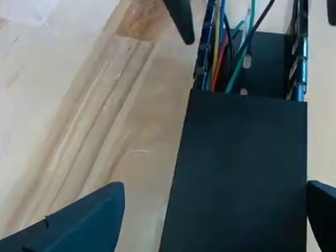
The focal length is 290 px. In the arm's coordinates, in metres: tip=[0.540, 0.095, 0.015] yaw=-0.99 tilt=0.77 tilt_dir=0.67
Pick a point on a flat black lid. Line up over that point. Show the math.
Flat black lid: at (238, 192)
Where the gripper would land: (226, 198)
Error right in the picture ≈ 0.004 m
Error up in the picture ≈ -0.001 m
Picture right, in the arm's axes = (cos(yaw), sin(yaw)) = (cos(-0.99), sin(-0.99)) = (0.549, -0.836)
Picture up, in the arm's axes = (-sin(yaw), cos(yaw)) = (0.836, 0.549)
Move = error right · picture right + error up · picture up = 0.004 · (0.549, -0.836) + (-0.001) · (0.836, 0.549) = (0.001, -0.004) m
Goal = tip + move = (0.540, 0.095) + (0.001, -0.004) = (0.541, 0.091) m
Distance to move = √(0.001² + (-0.004)²) = 0.004 m
Already lined up (within 0.02 m)? 0.004 < 0.02, so yes
